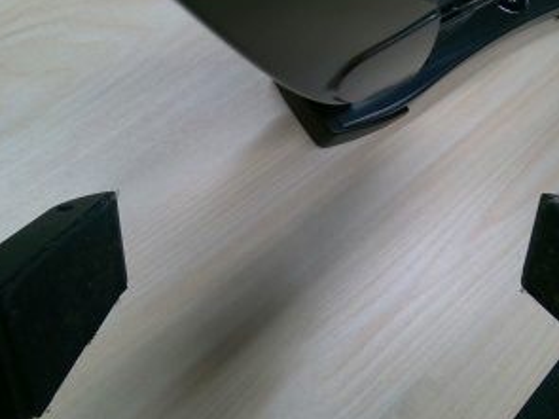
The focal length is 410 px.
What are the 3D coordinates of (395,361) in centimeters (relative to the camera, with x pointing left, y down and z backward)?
(-4.8, 6.3, -16.9)

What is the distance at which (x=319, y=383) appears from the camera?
0.530 ft

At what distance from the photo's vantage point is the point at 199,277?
163 mm

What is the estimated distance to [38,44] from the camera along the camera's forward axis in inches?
6.93

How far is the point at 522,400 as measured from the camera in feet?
0.577

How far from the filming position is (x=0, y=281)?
0.060 metres

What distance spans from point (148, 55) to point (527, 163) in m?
0.194

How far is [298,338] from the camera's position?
164mm

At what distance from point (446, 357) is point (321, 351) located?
0.184ft

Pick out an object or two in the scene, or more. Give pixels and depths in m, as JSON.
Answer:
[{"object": "stapler", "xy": [330, 44], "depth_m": 0.096}]

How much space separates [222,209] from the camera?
172 mm

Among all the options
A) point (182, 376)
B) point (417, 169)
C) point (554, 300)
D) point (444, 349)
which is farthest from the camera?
point (417, 169)

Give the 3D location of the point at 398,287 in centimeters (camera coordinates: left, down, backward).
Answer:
(-5.2, 3.4, -17.8)

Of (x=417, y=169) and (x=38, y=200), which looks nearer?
(x=38, y=200)

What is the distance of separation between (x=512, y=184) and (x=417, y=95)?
0.068m

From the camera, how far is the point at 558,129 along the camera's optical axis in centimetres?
21.8

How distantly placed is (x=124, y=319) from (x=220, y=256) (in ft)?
0.138

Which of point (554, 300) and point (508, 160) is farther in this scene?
point (508, 160)
